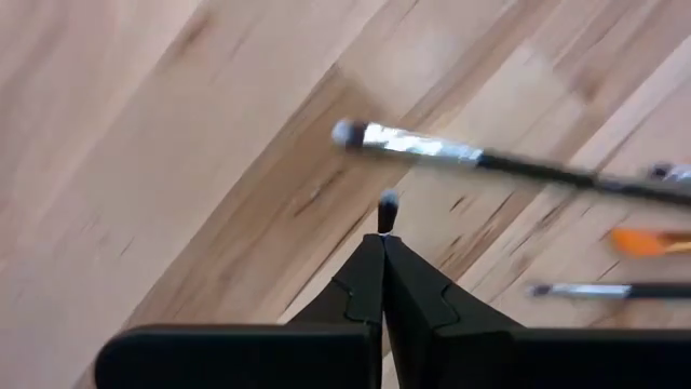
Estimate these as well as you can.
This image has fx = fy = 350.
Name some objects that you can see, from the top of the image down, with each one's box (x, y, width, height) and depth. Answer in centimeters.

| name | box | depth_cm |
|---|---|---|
| black makeup brush | [333, 120, 358, 86] | 12.0 |
| orange brush | [611, 228, 80, 28] | 13.7 |
| black makeup brush | [528, 282, 163, 17] | 14.1 |

